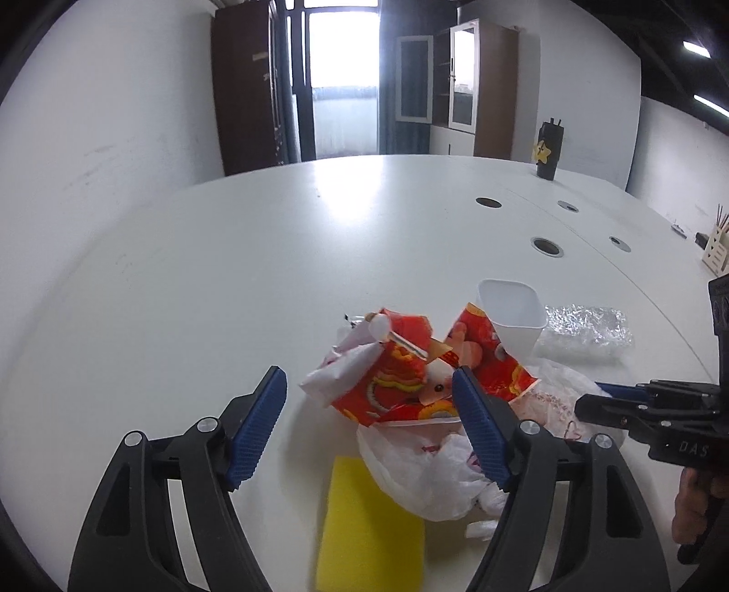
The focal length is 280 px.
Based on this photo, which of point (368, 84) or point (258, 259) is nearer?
point (258, 259)

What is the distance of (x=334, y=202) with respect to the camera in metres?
0.532

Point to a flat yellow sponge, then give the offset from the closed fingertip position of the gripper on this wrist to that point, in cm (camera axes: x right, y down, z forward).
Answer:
(369, 533), offset (0.1, 9.4, -1.4)

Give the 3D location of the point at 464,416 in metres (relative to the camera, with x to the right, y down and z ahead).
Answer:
(0.037, 0.044, 0.097)

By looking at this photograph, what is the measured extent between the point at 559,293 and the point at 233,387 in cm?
39.6

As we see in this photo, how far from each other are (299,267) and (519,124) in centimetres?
234.3

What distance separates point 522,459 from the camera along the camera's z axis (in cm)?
6.2

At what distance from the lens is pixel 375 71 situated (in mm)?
2239

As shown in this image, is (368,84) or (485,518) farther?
(368,84)

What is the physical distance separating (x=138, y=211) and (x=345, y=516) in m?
1.011

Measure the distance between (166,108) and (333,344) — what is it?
4.844 feet

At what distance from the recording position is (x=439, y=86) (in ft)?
6.704

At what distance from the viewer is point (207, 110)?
1335 mm

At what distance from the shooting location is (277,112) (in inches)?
72.71

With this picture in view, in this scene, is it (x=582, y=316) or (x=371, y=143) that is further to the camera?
(x=371, y=143)

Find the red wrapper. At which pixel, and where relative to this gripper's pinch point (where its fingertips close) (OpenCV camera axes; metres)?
[401, 378], offset (0.018, 0.006, 0.012)

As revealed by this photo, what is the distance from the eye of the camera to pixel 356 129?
2747mm

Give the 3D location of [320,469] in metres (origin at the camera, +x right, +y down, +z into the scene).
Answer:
(-0.034, 0.119, 0.170)

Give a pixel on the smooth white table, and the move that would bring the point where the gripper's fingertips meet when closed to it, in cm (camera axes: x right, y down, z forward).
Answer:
(228,273), offset (-19.3, -7.3, 22.2)

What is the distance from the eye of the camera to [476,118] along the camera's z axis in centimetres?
169.7
